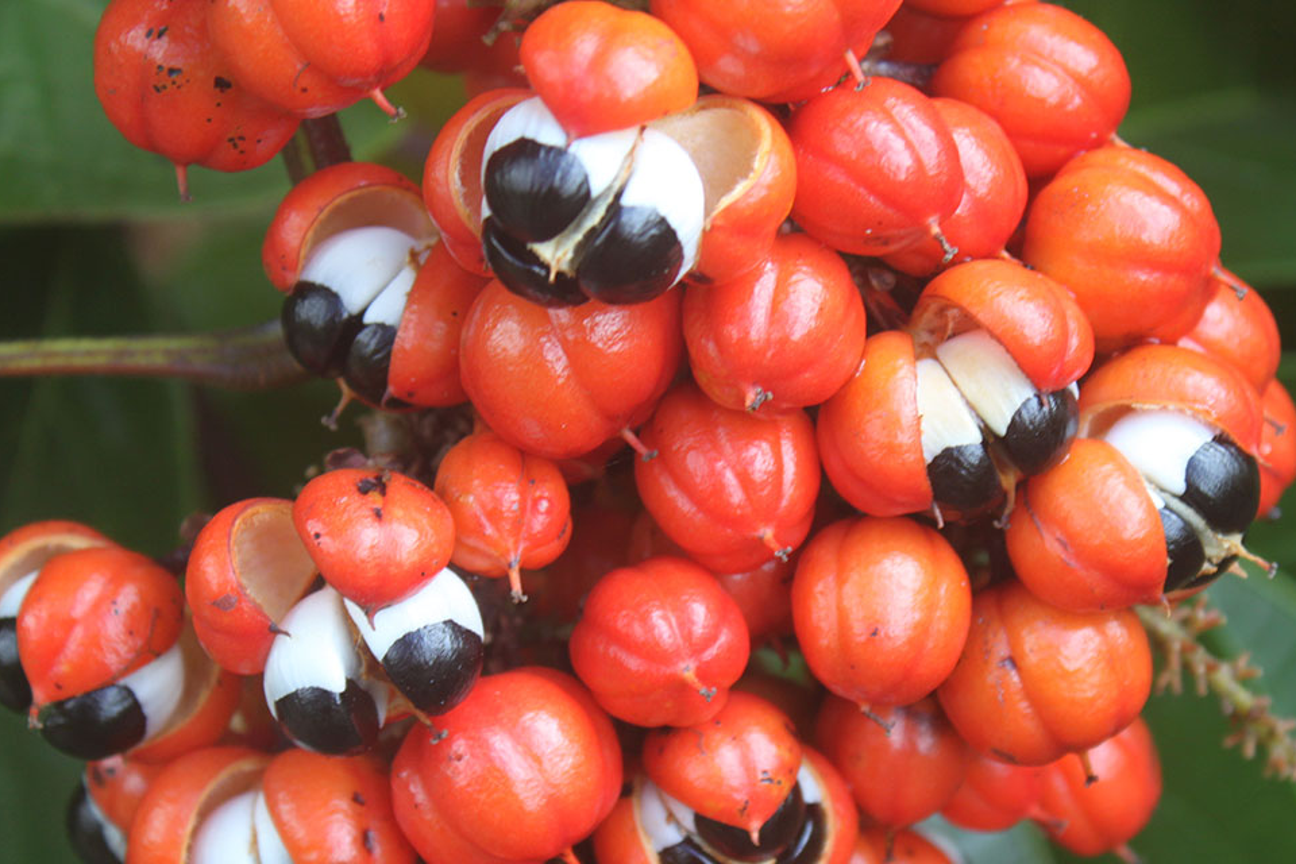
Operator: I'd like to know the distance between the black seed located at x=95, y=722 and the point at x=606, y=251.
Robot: Around 75 millimeters.
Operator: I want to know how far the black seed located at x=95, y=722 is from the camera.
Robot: Roughly 178 millimeters from the viewpoint.
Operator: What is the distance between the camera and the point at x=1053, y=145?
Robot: 185 millimeters from the camera.
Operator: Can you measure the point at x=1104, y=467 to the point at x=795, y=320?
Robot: approx 35 millimeters
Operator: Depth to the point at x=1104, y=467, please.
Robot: The point at x=1104, y=467 sits about 172 millimeters away.
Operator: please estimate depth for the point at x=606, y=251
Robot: The camera is 151 millimeters from the point at x=606, y=251.
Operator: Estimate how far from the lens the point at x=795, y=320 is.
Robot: 159 millimeters from the camera.
